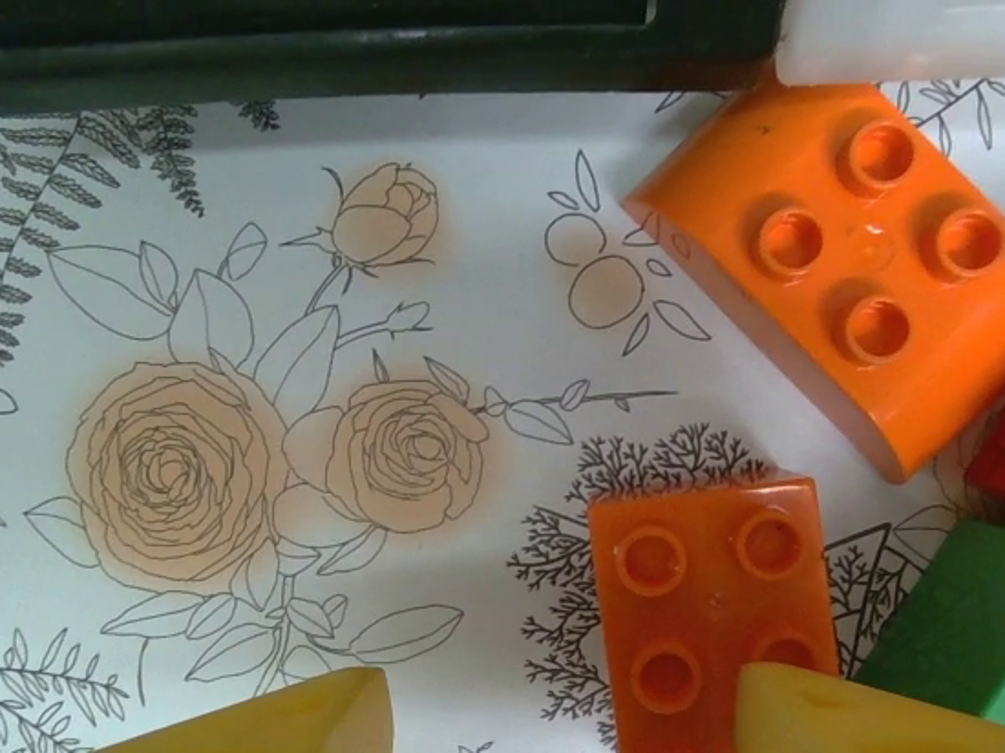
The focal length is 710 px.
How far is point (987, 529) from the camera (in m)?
0.106
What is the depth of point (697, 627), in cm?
9.9
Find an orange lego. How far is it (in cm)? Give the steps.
Location: (711, 576)
Edge pixels: (611, 670), (834, 642)
Size in pixels = √((834 - 611)² + (670 - 642)²) = 225 px
True size ≈ 3.1 cm
Distance from the camera = focal length · true size / size in pixels = 710 · 3.1 / 225 = 9.8 cm
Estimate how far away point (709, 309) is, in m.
0.116
